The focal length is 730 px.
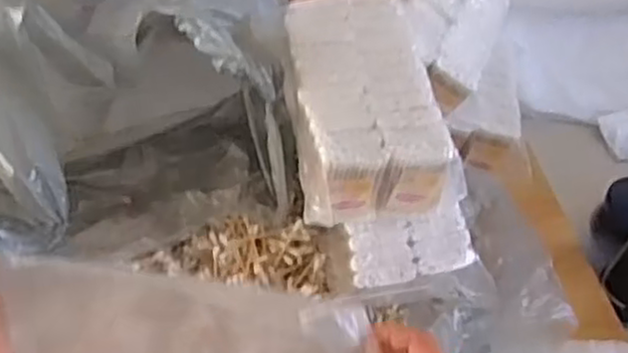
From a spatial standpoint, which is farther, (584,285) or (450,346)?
(584,285)

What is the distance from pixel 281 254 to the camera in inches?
26.51

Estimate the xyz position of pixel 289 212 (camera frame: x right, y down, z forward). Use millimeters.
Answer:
(-23, 34, 674)

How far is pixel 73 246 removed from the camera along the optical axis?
0.69m

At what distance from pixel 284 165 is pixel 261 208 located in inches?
2.16

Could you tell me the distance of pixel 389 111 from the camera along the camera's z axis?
614 mm

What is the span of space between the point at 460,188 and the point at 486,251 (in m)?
0.13

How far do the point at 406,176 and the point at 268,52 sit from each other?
0.641 feet

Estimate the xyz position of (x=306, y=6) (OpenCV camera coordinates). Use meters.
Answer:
(-0.008, -0.157, 0.693)

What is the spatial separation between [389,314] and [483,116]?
27.0 centimetres

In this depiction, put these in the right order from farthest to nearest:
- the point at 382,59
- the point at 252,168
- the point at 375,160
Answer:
the point at 252,168 → the point at 382,59 → the point at 375,160

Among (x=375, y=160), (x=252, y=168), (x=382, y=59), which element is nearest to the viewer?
(x=375, y=160)

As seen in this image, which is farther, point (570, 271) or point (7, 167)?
point (570, 271)

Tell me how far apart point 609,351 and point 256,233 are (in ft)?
1.20

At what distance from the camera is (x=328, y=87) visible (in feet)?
2.06

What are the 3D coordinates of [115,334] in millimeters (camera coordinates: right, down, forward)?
(-176, 141, 640)

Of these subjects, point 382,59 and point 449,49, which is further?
point 449,49

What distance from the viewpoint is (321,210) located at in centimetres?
60.2

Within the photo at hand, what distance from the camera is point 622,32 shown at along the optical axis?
1.18 m

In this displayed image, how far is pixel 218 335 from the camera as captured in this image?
623 mm

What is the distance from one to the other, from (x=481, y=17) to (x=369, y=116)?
0.940 ft

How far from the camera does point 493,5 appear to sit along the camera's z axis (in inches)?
33.41

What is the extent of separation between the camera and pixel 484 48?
0.82 m
